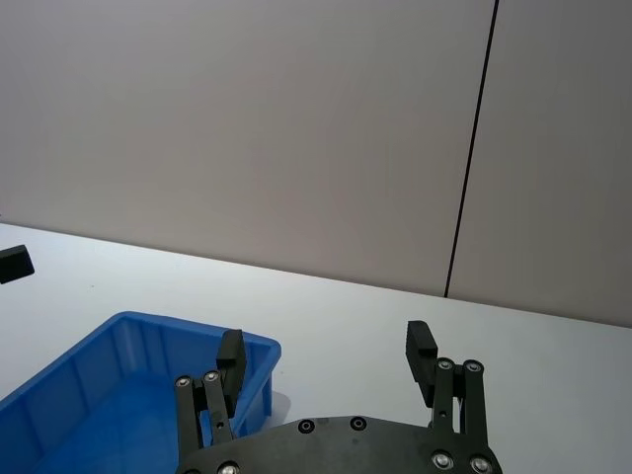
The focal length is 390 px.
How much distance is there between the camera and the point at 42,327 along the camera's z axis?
47.6cm

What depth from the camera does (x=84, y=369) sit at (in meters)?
0.343

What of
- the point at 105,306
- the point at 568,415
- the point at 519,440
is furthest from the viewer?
the point at 105,306

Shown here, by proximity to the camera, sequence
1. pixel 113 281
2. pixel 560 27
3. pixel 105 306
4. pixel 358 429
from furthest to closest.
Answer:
pixel 113 281
pixel 105 306
pixel 560 27
pixel 358 429

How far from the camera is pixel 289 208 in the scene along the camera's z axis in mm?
590

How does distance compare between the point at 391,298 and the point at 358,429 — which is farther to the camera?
the point at 391,298

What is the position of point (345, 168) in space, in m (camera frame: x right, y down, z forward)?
(0.042, -0.096, 0.542)

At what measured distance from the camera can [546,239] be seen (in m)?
0.500

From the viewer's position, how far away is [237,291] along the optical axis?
0.562 meters

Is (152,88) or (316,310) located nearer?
(316,310)

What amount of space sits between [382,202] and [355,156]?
0.074 m

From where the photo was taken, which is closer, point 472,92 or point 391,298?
point 472,92

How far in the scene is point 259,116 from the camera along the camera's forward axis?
55.0 cm

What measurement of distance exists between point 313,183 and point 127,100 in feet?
1.040

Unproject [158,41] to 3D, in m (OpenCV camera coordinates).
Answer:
(-0.223, -0.279, 0.551)

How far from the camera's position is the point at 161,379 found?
39.6 centimetres

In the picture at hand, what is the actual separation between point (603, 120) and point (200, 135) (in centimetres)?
52.0

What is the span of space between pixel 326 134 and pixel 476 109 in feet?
0.630

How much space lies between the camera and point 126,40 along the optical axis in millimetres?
560

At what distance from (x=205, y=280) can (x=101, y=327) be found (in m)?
0.222

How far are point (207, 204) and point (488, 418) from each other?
1.578 feet

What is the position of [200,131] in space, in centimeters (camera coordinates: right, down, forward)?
(-17.1, -15.9, 58.2)

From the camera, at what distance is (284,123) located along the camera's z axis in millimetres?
544
